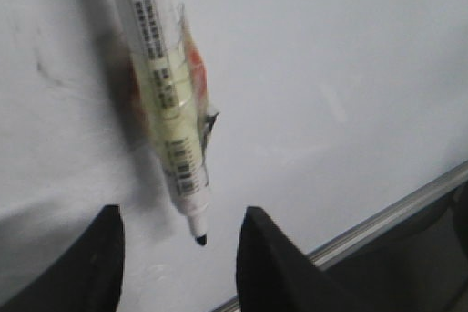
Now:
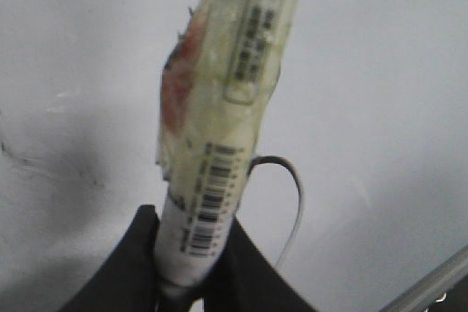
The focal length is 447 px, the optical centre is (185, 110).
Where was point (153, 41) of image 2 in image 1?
out of view
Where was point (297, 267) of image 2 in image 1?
[297, 195]
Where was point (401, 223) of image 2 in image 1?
[394, 160]
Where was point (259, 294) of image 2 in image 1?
on the gripper
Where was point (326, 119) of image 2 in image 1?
[355, 62]
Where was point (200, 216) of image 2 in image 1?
moved
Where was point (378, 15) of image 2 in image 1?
out of view
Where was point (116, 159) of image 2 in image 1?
hidden
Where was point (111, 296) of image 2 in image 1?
on the gripper
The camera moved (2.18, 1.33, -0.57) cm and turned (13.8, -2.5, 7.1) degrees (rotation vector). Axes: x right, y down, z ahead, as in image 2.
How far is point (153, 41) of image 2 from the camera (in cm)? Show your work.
In image 1: out of view, so can't triangulate
Depth ~ 15.6 cm
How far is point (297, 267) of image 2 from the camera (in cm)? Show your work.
In image 1: (297, 195)
Lens distortion: small
Corrected for the turn = (297, 195) rotated by (-13.8, 2.5, -7.1) degrees = (345, 298)
Disparity in x = 345 - 297 = 48 px
Pixels from centre = 345 - 185 = 160 px
Depth = (focal length * move right - pixels from centre * move ahead) / disparity = (447 * 2.18 - 160 * (-0.57)) / 48 = (974.46 - (-91.2)) / 48 = 1065.66 / 48 = 22.2 cm
